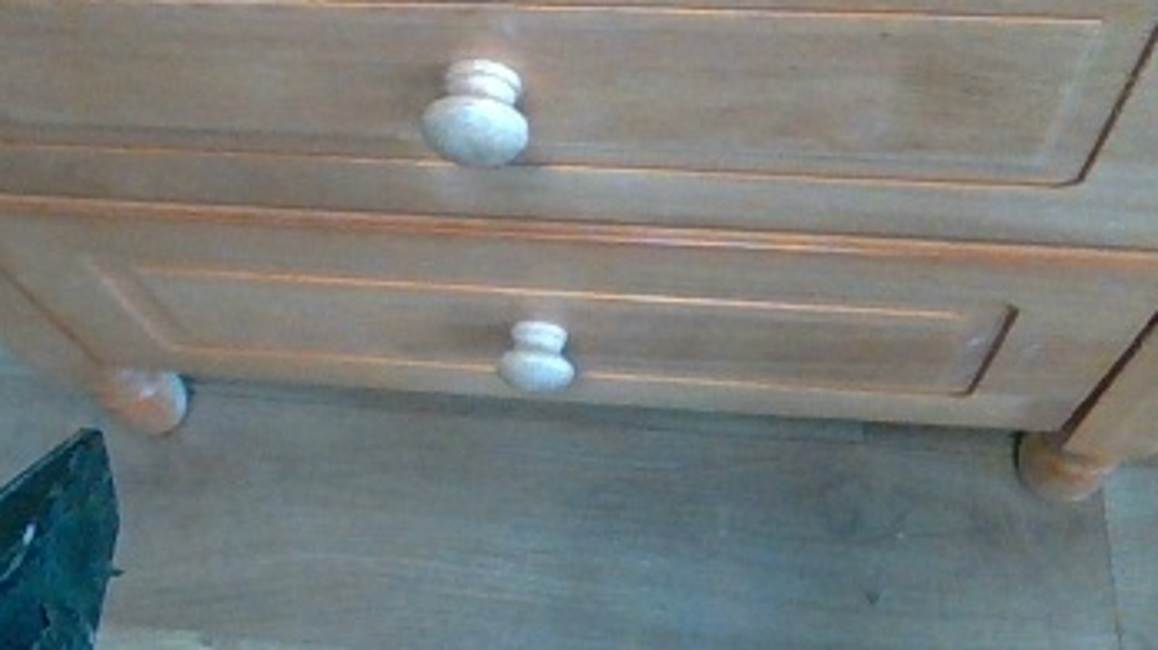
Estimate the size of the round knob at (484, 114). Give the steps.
Physical size ~ 2.2 cm
Opposite edges: (426, 114), (522, 114)
Apparent size = 522 - 426 = 96 px
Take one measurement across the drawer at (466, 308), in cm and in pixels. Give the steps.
Physical size ~ 35.7 cm
Opposite edges: (23, 286), (1130, 343)
Apparent size = sqrt((1130 - 23)**2 + (343 - 286)**2) = 1108 px
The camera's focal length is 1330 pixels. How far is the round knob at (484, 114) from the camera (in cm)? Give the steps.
Depth = focal length * physical size / apparent size = 1330 * 2.2 / 96 = 30.5 cm
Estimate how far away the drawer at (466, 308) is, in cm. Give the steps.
Depth = focal length * physical size / apparent size = 1330 * 35.7 / 1108 = 42.9 cm
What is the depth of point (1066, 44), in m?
0.267
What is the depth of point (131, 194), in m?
0.379
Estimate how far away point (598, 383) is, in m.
0.478
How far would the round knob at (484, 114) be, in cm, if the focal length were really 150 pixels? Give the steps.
Depth = focal length * physical size / apparent size = 150 * 2.2 / 96 = 3.4 cm
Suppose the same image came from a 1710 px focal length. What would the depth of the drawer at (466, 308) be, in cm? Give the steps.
Depth = focal length * physical size / apparent size = 1710 * 35.7 / 1108 = 55.1 cm
